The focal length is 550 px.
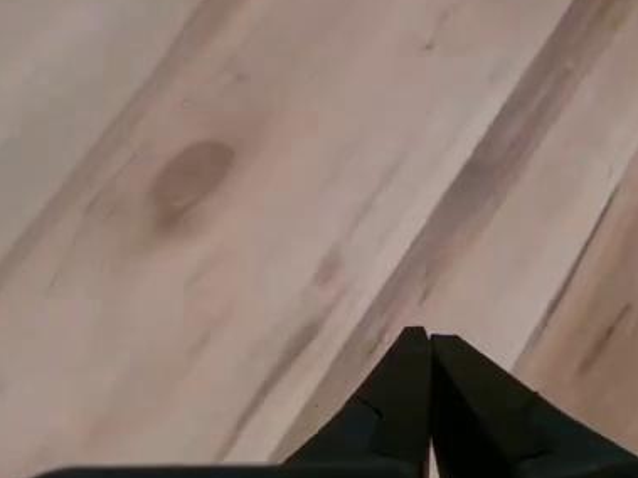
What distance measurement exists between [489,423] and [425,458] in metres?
0.011

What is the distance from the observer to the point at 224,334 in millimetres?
157

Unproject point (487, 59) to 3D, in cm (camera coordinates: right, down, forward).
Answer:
(5.5, -5.8, 17.3)

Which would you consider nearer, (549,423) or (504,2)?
(549,423)

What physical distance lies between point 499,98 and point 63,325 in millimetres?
145

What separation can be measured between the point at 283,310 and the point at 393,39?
0.305 ft

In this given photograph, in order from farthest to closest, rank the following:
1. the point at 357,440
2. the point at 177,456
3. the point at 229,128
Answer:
the point at 229,128, the point at 177,456, the point at 357,440

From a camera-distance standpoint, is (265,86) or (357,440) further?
(265,86)

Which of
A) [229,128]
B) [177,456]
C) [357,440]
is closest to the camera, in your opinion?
[357,440]

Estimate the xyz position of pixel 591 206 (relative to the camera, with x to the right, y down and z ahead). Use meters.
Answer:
(0.084, -0.010, 0.160)

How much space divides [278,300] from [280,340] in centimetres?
1.1

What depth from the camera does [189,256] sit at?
0.163m

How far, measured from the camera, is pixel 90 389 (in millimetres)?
155

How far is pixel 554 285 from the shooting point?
15.5 centimetres

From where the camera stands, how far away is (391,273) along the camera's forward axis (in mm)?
158

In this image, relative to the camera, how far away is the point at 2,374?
0.516 ft

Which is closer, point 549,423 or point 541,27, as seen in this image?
point 549,423

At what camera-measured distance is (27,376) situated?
0.514ft

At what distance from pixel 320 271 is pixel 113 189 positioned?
0.066 m

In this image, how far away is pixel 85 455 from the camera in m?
0.151

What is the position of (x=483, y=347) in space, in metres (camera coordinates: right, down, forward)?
(0.047, 0.031, 0.152)

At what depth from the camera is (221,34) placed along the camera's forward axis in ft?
0.589

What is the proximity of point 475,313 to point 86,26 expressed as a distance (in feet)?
0.490
